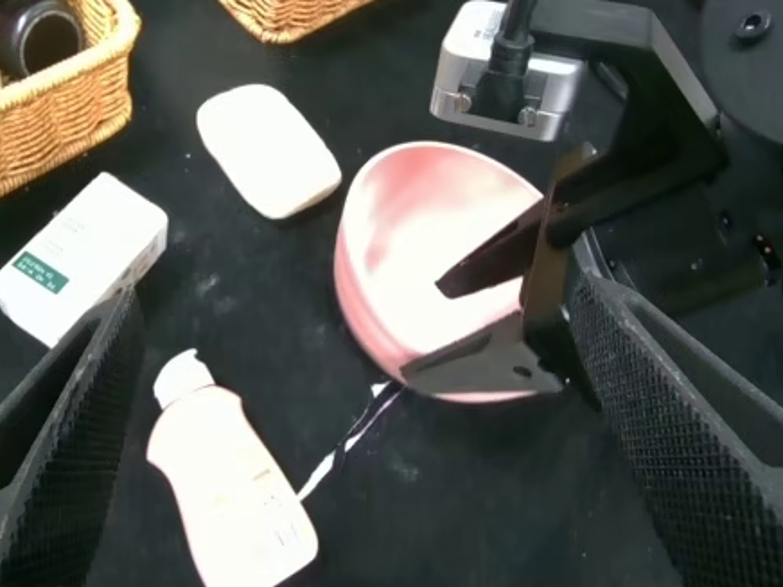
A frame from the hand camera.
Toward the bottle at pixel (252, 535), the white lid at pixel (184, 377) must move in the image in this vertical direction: down.
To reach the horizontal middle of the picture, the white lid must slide right.
